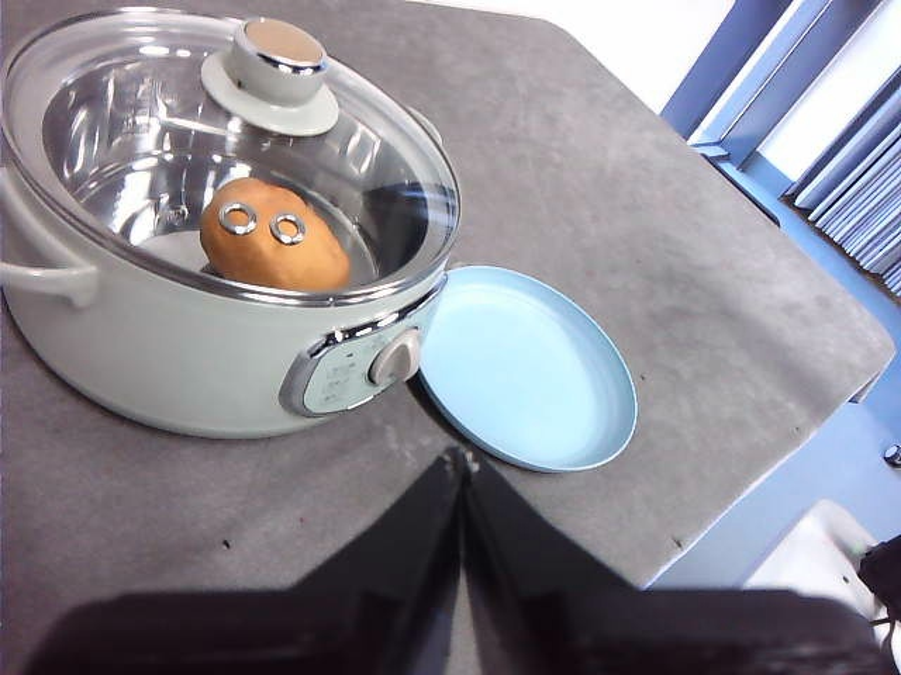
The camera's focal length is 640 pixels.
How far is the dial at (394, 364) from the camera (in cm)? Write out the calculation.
True size ≈ 3.4 cm
Edge pixels: (375, 384), (418, 341)
Apparent size = √((418 − 375)² + (384 − 341)²) = 61 px
Distance from the camera = focal length × true size ÷ apparent size = 640 × 3.4 ÷ 61 = 35.7 cm
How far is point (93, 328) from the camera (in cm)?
30.0
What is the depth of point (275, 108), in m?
0.321
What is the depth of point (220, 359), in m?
0.305
